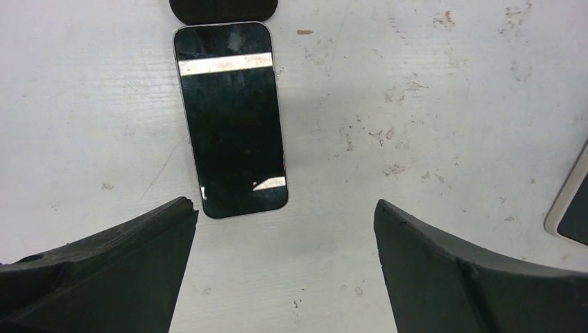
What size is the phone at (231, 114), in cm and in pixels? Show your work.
Physical size ≈ 14.5 cm
Edge pixels: (219, 24), (246, 214)
Size in the image = √((246 - 219)² + (214 - 24)²) = 192 px
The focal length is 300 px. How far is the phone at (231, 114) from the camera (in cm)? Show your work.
Distance = focal length · physical size / size in the image = 300 · 14.5 / 192 = 22.7 cm
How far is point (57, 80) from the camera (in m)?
0.210
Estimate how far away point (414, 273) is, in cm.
9.7
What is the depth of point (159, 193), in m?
0.239
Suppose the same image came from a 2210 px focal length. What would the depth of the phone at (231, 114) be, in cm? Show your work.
Distance = focal length · physical size / size in the image = 2210 · 14.5 / 192 = 166.9 cm
